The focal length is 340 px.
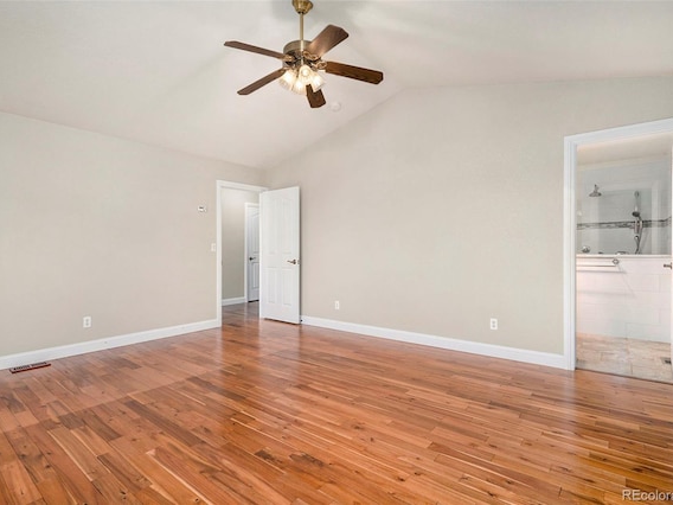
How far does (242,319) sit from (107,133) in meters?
3.40

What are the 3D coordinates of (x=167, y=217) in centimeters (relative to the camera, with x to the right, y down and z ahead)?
(-238, -49, 469)

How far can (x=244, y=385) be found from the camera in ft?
9.90

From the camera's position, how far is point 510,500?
5.52ft

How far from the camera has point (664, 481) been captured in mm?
1855

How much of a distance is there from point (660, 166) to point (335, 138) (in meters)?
4.57

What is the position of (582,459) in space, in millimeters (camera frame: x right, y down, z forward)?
(1395, 1179, 2029)

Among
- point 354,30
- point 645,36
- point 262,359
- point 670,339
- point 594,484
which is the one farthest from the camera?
point 670,339

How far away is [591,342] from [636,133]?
8.72ft

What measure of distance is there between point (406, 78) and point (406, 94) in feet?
1.34

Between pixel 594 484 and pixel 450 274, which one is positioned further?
pixel 450 274

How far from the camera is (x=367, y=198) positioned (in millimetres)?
4876

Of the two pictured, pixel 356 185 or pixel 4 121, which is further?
pixel 356 185

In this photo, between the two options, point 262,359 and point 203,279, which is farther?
point 203,279

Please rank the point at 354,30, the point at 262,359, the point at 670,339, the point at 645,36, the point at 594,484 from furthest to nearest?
the point at 670,339 → the point at 262,359 → the point at 354,30 → the point at 645,36 → the point at 594,484

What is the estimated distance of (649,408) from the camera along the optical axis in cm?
270

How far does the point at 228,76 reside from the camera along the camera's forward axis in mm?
3531

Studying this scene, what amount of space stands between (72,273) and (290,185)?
3.28 metres

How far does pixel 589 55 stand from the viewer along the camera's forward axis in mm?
2879

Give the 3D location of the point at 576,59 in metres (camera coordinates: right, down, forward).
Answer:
(2.01, -1.62, 2.99)

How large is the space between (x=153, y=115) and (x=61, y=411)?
3.12m

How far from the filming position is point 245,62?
11.1ft

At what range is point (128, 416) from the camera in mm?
2432
